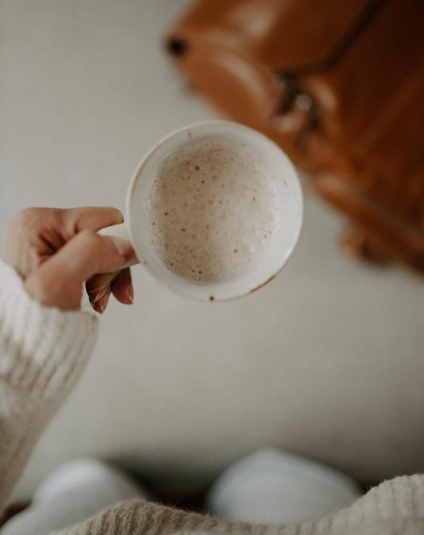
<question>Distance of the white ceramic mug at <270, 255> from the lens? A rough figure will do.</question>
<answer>14 in</answer>
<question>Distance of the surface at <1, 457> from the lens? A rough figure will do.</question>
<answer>14 in</answer>
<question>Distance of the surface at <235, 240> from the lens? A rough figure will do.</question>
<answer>15 in</answer>
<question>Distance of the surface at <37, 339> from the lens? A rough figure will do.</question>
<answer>13 in</answer>
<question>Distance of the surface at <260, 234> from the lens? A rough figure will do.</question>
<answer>14 in</answer>
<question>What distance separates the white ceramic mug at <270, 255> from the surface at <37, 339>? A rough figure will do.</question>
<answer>5 in</answer>
